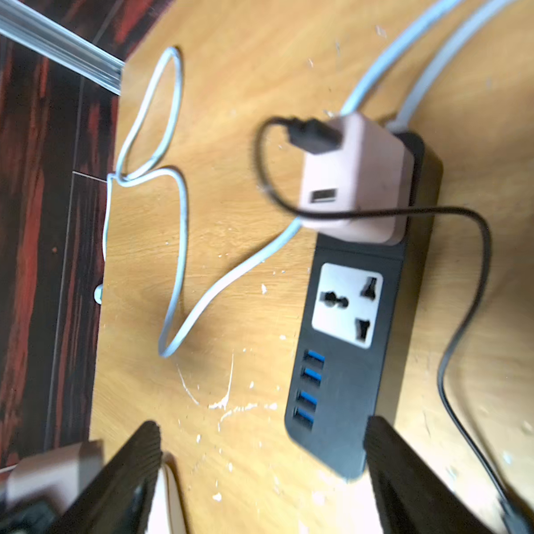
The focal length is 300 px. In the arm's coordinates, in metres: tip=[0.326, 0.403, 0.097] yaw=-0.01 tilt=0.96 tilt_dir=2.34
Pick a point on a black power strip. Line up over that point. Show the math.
Black power strip: pixel (345, 393)
Going straight down, the gripper lands at: (367, 398)
Error right in the picture ≈ -0.011 m
Error up in the picture ≈ 0.001 m
Picture right, in the arm's axes = (cos(yaw), sin(yaw)) = (cos(-0.01), sin(-0.01)) = (1.000, -0.010)
Picture up, in the arm's axes = (-sin(yaw), cos(yaw)) = (0.010, 1.000)
Move = error right · picture right + error up · picture up = -0.011 · (1.000, -0.010) + 0.001 · (0.010, 1.000) = (-0.011, 0.001) m
Goal = tip + move = (0.326, 0.403) + (-0.011, 0.001) = (0.315, 0.404) m
Distance to move = √((-0.011)² + 0.001²) = 0.011 m
Lined up before the move (within 0.02 m)? 0.011 < 0.02, so yes
